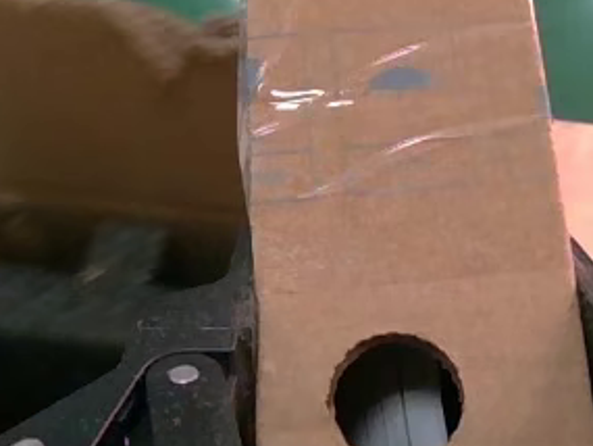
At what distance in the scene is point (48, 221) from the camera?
21.05 inches

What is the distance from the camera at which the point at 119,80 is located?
44.4cm

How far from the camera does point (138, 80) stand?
0.442m

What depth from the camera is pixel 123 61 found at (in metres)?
0.434

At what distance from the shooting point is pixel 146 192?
20.01 inches

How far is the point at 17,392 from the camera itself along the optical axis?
0.525m
